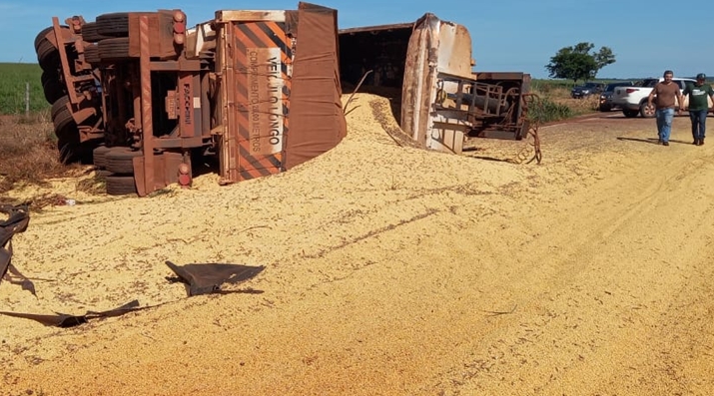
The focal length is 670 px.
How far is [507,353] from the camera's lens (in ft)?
13.2

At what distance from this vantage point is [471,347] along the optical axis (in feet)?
13.4

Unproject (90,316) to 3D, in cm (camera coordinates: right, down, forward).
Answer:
(-172, 77, 438)

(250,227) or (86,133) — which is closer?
(250,227)

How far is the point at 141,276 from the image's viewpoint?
5219 mm

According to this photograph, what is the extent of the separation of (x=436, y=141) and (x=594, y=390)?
7.27 meters

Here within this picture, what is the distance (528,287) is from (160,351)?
2.73 m

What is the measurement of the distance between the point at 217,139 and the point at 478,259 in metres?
4.23

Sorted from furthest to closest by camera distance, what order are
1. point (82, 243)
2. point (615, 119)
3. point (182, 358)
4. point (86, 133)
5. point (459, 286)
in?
point (615, 119) > point (86, 133) > point (82, 243) > point (459, 286) > point (182, 358)

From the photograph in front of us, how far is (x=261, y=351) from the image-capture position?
399cm

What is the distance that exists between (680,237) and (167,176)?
5.92 metres

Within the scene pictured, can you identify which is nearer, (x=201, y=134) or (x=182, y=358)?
(x=182, y=358)

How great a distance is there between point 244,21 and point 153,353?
526 centimetres

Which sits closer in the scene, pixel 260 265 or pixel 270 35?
pixel 260 265

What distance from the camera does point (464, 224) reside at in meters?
6.65

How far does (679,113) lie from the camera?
2173 cm

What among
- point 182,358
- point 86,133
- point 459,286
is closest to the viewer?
point 182,358

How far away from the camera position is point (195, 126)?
8.65 meters

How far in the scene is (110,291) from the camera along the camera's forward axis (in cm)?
493

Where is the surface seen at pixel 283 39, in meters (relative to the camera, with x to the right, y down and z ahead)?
(-0.94, -2.01, 8.46)

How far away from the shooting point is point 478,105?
11231mm

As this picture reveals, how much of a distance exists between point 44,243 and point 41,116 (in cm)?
1108

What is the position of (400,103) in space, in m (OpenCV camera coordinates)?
(0.73, -1.58, 11.11)
